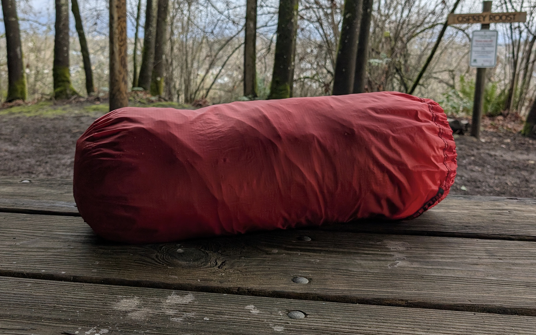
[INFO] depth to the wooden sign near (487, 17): 182.6 in
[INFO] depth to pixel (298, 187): 77.7 in
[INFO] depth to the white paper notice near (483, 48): 185.0 in
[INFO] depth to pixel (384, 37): 256.0 in
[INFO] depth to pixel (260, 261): 76.1 in
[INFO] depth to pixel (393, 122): 79.7 in
